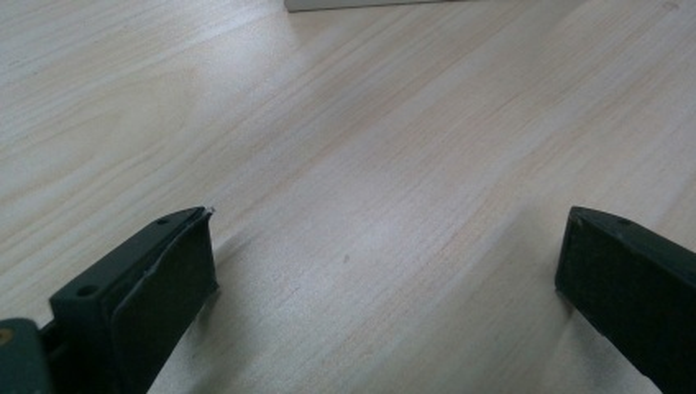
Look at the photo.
the spot at (x=334, y=81) range from camera ... 13.2 centimetres
shallower of the spot at (x=365, y=207) and the spot at (x=166, y=329) ... the spot at (x=166, y=329)
spatial distance the spot at (x=166, y=329) to the spot at (x=201, y=352) ... 2.7 centimetres
camera range to the spot at (x=486, y=58) ... 13.7 centimetres
3D dist the spot at (x=365, y=207) to the spot at (x=486, y=58) ... 8.0 centimetres
